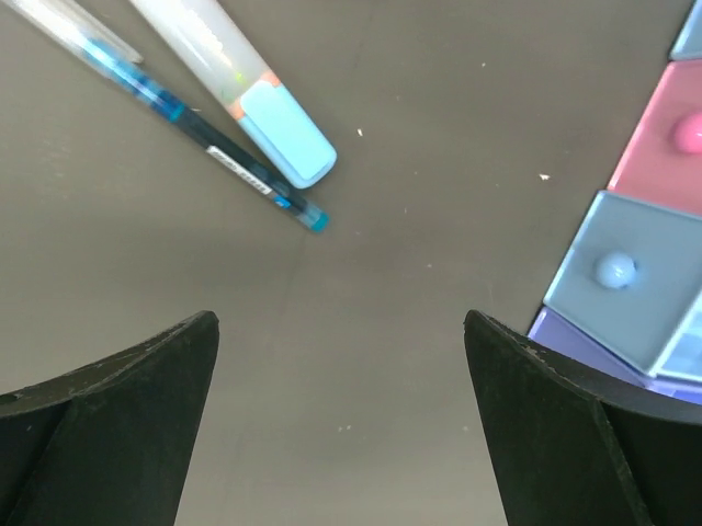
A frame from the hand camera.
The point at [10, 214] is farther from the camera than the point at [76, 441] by 9.6 centimeters.
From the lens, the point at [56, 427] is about 6.7 centimeters away.
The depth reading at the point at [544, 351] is 10.6 centimeters.
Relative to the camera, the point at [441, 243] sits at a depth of 22.8 centimeters.
